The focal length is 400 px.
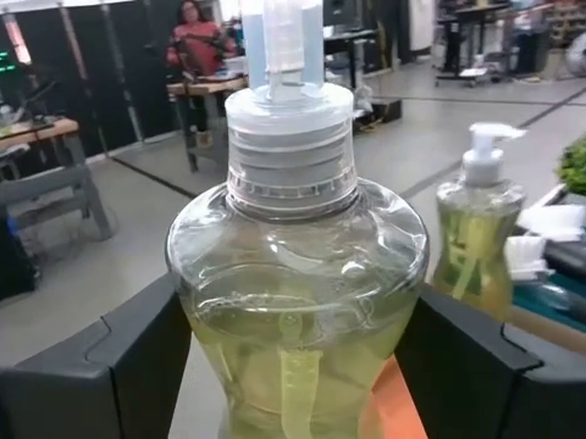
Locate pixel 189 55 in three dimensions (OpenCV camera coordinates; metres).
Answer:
(-0.955, -1.514, 3.579)

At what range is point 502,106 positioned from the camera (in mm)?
4568

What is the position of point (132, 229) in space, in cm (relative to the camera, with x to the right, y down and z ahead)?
(-125.3, 8.1, 298.6)

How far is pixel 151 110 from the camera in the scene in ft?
16.123

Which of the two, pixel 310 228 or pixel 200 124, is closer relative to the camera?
pixel 310 228

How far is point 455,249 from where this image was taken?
0.344 metres

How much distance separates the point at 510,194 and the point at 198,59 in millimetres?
3739

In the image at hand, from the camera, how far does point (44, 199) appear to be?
9.463 feet

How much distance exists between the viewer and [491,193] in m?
0.325

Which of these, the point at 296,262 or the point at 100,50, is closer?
the point at 296,262

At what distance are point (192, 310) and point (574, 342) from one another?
0.399 m

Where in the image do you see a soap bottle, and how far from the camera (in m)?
(297, 306), 0.079 m

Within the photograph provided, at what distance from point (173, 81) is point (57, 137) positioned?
1504 mm

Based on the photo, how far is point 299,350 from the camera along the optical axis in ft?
0.264

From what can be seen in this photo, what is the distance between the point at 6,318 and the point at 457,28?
5.695 m

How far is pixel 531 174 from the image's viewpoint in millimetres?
2827

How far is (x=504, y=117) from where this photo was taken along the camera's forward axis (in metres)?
4.197

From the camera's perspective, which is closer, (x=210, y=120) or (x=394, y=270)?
(x=394, y=270)
